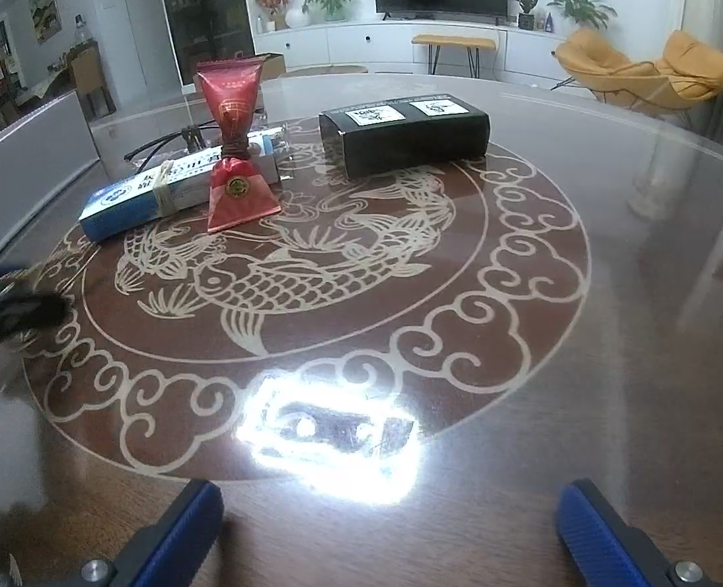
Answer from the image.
**Question:** Now find how far the round brown table at (x=677, y=377) is from pixel (x=614, y=211).
**Answer:** 0.127 metres.

**Question:** Is pixel (x=614, y=211) out past 0.1 metres from the camera?
**Answer:** Yep.

**Question:** Depth reading at pixel (x=277, y=305)?
**Answer:** 0.172 metres.

**Question:** So how far away from us is the round brown table at (x=677, y=377) in this picture?
**Answer:** 0.125 metres.

**Question:** I'd like the distance from the camera to pixel (x=293, y=232).
**Answer:** 0.213 metres.

**Question:** Which is closer to where the photo was taken from, pixel (x=324, y=263) or pixel (x=156, y=440)?
**Answer:** Pixel (x=156, y=440).

